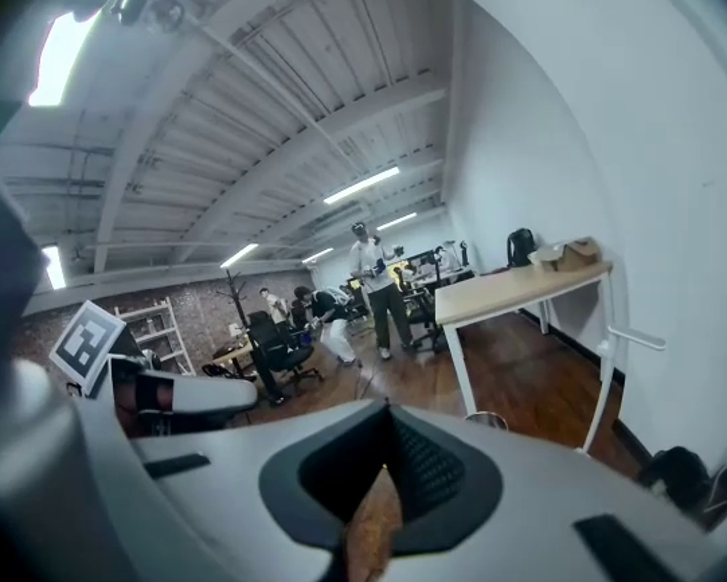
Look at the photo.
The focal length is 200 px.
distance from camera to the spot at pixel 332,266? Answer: 5.331m
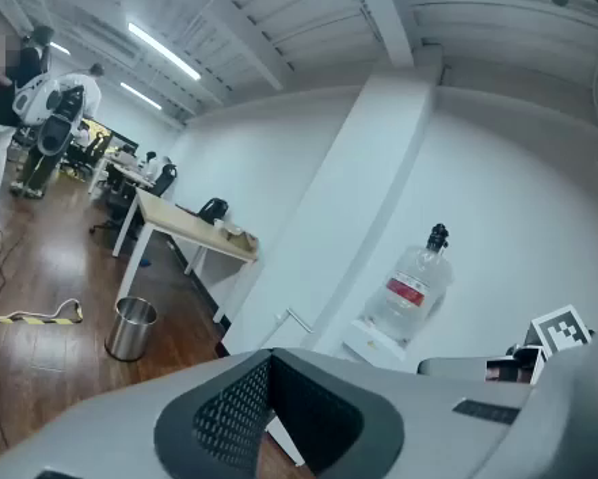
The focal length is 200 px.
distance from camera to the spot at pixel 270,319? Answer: 1.260m
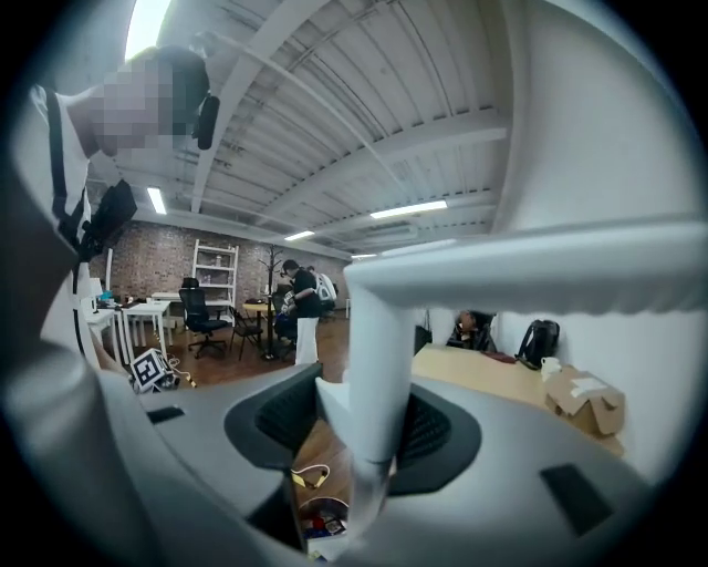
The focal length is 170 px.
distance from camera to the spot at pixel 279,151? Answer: 1.898m
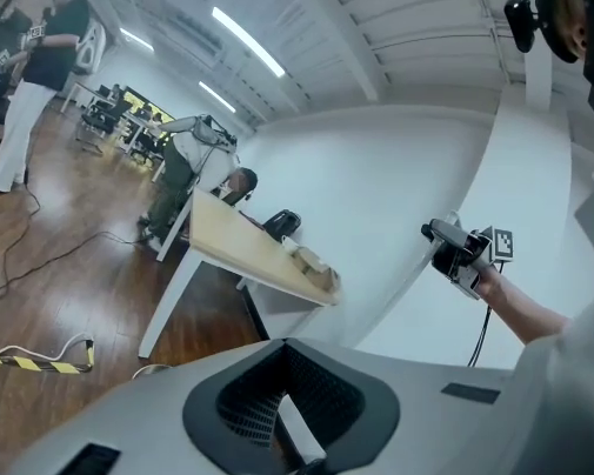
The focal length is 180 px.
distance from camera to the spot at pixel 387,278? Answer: 1.036m
